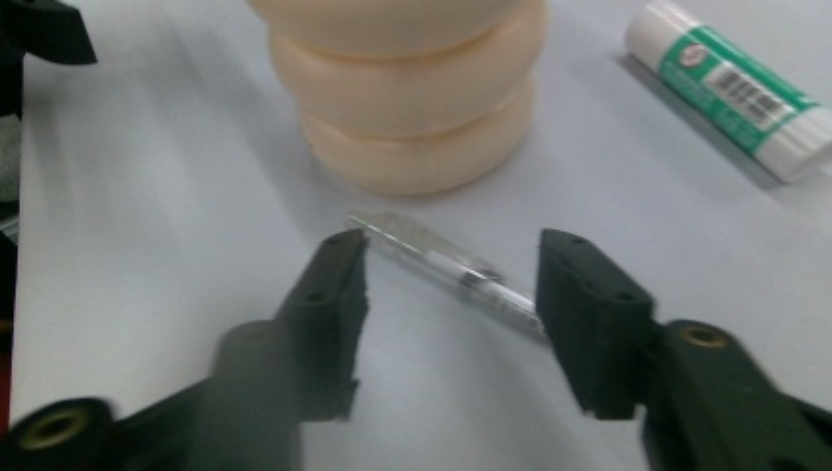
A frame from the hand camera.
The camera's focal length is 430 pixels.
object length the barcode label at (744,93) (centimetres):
3.1
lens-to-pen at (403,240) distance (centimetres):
16.9
